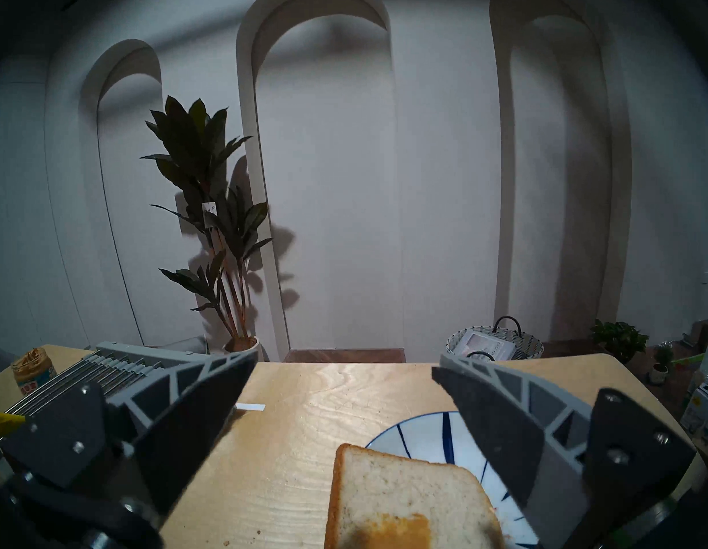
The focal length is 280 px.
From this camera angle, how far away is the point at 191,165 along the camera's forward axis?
1.212 metres

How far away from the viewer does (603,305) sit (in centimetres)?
153.8

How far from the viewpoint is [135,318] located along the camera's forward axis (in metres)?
2.024

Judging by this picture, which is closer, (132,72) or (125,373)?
(125,373)

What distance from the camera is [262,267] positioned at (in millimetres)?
1593

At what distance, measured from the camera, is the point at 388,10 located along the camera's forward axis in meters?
1.155

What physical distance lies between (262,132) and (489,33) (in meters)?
1.309

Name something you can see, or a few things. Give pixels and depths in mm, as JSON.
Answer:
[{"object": "white blue-striped plate", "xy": [426, 434], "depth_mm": 255}]

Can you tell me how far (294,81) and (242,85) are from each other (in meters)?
0.292

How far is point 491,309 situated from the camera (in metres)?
1.514

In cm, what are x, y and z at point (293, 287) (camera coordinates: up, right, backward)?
(-8.3, -39.2, -180.9)

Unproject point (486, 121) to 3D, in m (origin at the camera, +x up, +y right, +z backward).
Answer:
(0.734, 0.638, -1.258)

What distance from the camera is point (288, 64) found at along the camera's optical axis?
1436mm

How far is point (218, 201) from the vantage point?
4.536ft

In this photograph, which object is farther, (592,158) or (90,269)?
(90,269)

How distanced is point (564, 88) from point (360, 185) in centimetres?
129.4

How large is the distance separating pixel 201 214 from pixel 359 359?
4.083 ft

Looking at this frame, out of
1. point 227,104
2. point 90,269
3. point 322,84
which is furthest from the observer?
point 90,269
